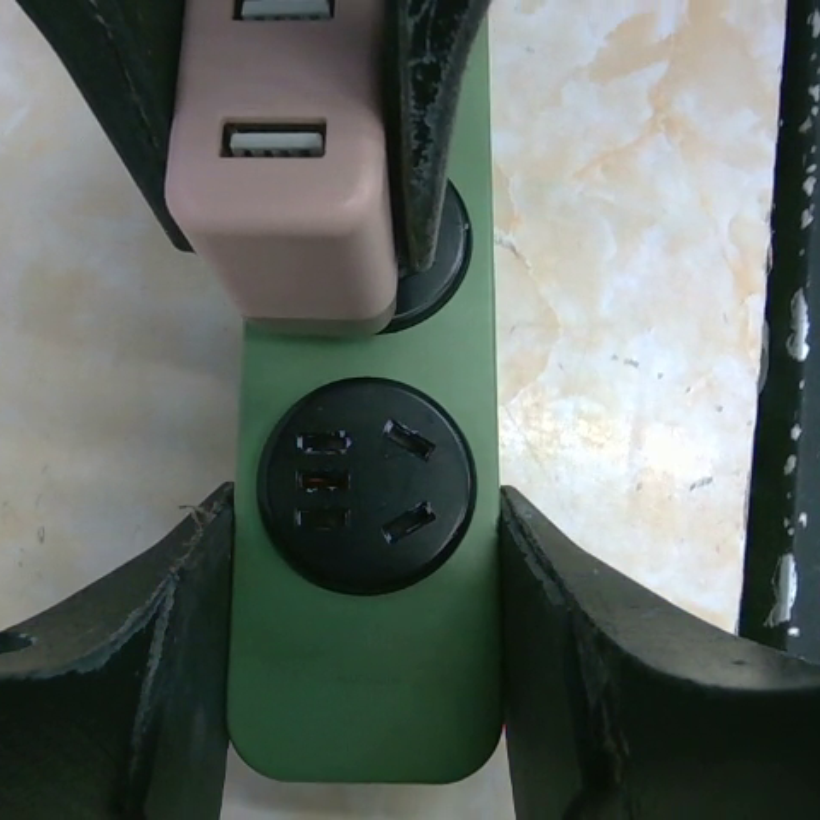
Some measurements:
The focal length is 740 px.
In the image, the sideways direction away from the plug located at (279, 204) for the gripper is right.
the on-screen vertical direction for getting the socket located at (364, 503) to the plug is up
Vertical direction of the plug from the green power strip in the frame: up
